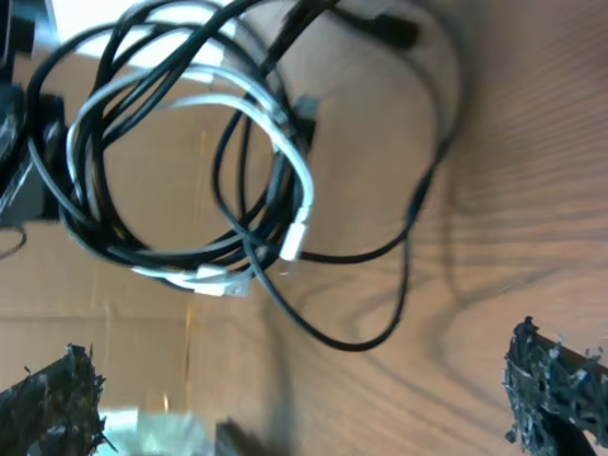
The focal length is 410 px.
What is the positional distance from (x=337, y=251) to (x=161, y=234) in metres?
0.693

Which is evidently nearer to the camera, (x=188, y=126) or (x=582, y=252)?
(x=582, y=252)

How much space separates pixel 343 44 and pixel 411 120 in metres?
0.145

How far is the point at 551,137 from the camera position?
0.196 metres

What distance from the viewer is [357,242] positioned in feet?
1.123

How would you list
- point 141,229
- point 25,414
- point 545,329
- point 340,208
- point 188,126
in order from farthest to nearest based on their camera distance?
point 188,126, point 141,229, point 340,208, point 545,329, point 25,414

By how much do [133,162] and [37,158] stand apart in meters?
0.852

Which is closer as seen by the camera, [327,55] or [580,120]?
[580,120]

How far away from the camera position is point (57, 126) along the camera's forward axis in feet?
0.539

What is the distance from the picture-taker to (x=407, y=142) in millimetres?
294

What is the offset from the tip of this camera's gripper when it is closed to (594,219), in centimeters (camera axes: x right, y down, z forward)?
(12.6, -3.8, 8.1)

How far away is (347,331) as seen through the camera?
344 mm

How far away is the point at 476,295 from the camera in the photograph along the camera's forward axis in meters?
0.229

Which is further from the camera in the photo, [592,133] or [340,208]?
[340,208]

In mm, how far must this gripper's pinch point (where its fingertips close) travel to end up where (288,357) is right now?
369

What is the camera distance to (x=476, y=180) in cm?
23.5

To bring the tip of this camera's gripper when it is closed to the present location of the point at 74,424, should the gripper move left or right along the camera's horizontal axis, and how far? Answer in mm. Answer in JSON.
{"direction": "left", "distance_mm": 46}

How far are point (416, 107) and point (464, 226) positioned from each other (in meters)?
0.097

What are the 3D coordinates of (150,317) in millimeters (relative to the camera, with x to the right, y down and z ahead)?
(-352, 204, 927)

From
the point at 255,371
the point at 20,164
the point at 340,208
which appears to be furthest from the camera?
the point at 255,371

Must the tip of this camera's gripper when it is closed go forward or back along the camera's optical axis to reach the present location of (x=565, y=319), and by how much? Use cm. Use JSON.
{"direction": "forward", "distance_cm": 8.9}

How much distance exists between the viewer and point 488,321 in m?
0.221

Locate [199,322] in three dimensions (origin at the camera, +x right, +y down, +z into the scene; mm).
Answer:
(-223, 201, 868)

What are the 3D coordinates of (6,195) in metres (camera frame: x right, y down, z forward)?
(-0.138, -0.015, 0.185)

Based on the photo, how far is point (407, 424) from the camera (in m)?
0.270

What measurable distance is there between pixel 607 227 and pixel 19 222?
0.274 meters

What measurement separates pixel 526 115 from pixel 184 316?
88.8cm
